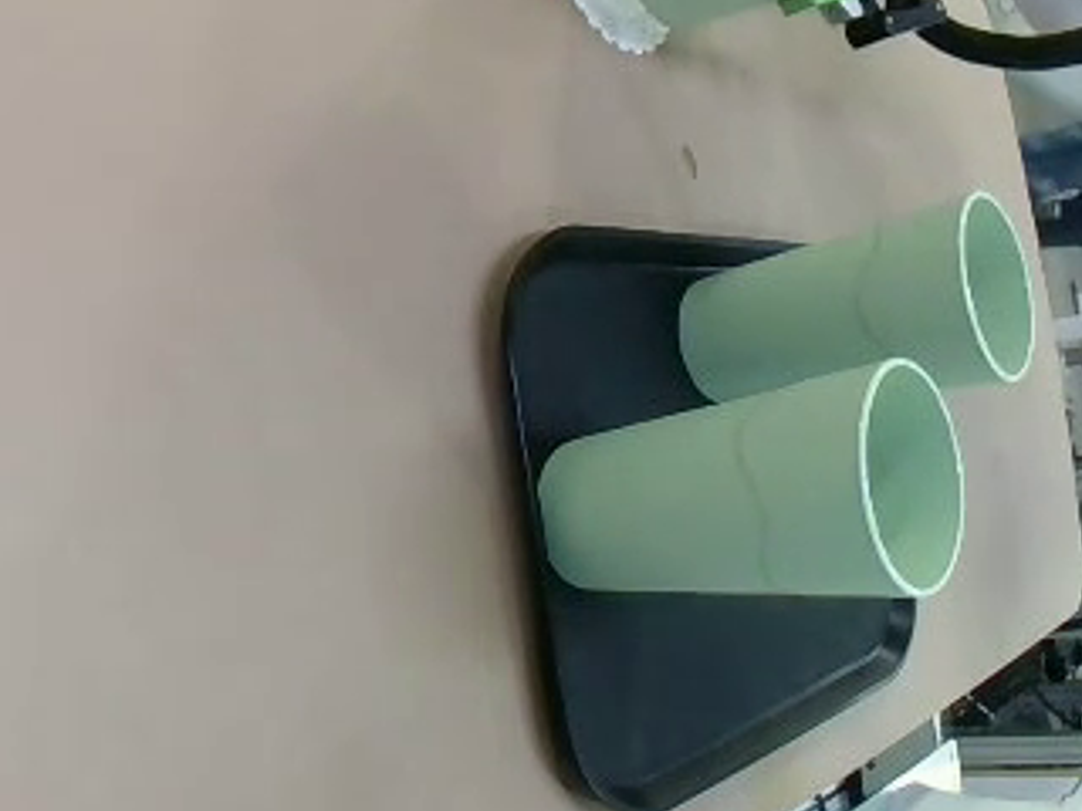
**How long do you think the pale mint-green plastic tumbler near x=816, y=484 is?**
16.9 cm.

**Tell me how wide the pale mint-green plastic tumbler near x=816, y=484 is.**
7.2 cm.

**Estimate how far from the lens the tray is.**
56.5 cm.

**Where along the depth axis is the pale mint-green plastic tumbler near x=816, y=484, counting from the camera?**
40.9 cm.

